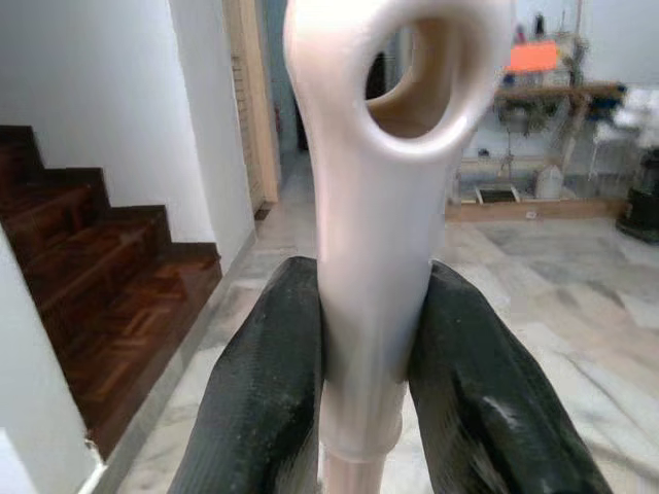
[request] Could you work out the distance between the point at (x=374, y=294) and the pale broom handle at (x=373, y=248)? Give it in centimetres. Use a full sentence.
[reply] The estimated distance from the pale broom handle at (x=373, y=248) to the point at (x=374, y=294) is 0.9 centimeters.
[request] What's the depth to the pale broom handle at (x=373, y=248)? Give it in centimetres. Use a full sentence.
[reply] The camera's distance to the pale broom handle at (x=373, y=248) comes out to 6.6 centimeters.
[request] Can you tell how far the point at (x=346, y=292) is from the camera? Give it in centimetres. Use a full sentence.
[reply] The z-distance from the camera to the point at (x=346, y=292) is 7.2 centimeters.
